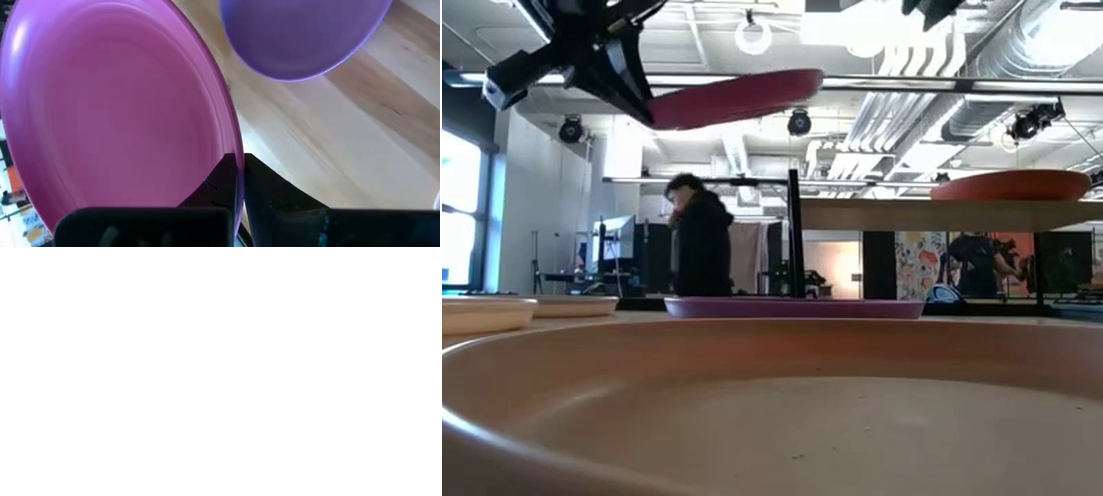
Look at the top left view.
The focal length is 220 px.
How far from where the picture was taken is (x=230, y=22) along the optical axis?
29.7cm

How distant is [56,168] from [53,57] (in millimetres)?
83

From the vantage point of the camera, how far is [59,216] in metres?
0.164

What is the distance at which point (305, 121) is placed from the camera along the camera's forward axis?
282mm

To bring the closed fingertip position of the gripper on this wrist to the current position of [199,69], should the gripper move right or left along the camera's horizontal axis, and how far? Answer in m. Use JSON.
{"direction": "left", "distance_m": 0.021}

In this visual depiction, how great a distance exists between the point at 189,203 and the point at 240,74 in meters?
0.298

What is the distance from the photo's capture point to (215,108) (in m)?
0.110

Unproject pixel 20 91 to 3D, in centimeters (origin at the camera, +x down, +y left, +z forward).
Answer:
(-2.5, 14.5, 15.9)

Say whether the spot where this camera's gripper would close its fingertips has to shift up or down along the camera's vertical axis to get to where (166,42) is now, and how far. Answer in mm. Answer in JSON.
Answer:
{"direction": "up", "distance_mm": 62}

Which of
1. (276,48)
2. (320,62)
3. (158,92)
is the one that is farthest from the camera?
(276,48)

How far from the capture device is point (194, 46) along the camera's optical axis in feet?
0.333

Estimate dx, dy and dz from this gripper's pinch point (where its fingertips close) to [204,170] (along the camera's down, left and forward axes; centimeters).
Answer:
(0.7, 2.0, 1.7)

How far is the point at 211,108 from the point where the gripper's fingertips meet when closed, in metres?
0.031

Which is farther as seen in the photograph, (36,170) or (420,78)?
(420,78)

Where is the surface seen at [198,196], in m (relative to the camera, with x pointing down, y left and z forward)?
(0.021, 0.007, 0.065)

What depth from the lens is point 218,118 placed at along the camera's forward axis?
4.38 inches

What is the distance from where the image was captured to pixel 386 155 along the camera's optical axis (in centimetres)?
22.4

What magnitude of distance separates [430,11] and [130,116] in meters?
0.241

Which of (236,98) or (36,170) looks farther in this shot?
(236,98)

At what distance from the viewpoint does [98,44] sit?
0.460 ft

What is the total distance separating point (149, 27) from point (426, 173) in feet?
0.866

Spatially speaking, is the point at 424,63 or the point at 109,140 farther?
the point at 424,63

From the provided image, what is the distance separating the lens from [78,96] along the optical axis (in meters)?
0.158

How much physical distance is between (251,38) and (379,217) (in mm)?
287

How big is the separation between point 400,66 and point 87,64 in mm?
255

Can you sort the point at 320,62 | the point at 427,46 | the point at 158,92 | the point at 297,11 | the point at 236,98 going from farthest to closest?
1. the point at 236,98
2. the point at 297,11
3. the point at 320,62
4. the point at 427,46
5. the point at 158,92

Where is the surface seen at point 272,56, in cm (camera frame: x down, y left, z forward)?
(-8.6, -6.3, 27.6)
